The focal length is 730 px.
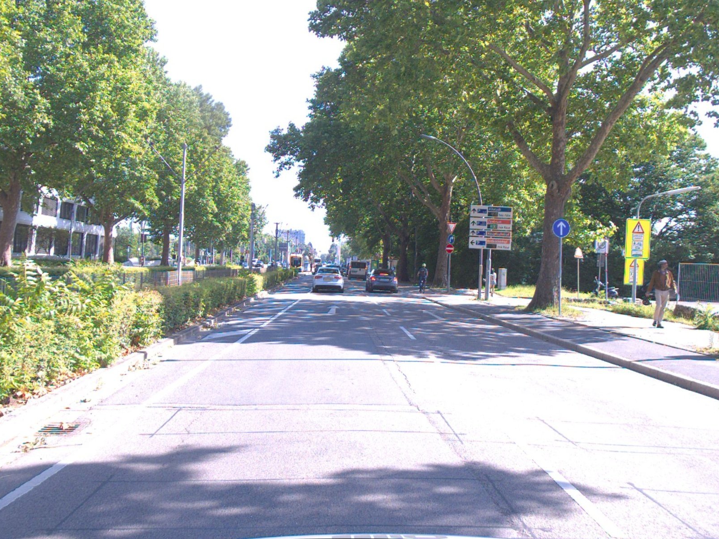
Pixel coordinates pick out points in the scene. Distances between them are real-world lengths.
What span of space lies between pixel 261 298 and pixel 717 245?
1961 inches

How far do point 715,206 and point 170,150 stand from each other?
50.7 meters

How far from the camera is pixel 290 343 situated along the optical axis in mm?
15269

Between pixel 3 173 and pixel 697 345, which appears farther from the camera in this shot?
pixel 3 173

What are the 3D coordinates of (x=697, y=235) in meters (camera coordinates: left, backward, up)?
(-27.11, -58.51, 2.60)

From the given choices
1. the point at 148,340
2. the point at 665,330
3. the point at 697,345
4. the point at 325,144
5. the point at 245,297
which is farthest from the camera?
the point at 325,144

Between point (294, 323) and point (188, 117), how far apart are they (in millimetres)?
62232

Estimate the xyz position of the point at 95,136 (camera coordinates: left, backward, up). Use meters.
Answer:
(17.32, -47.24, 8.30)

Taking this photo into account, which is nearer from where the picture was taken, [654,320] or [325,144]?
[654,320]

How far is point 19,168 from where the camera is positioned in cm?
4999

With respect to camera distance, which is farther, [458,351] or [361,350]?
[458,351]

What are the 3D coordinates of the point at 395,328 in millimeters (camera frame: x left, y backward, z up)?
(-1003, -20056, -1542)

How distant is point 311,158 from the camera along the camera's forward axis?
1943 inches

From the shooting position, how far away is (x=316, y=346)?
1476 cm

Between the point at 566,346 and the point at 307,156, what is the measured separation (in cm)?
3477

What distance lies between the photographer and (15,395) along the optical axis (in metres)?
7.30

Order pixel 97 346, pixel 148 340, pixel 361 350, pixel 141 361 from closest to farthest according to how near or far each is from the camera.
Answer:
1. pixel 97 346
2. pixel 141 361
3. pixel 148 340
4. pixel 361 350

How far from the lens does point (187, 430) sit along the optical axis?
7.26 meters

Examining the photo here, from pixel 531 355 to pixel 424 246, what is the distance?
58247mm

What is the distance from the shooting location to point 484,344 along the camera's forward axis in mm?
16967

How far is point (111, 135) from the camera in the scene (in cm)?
4832

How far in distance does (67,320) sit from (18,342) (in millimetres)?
1886

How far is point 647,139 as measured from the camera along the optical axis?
103 ft
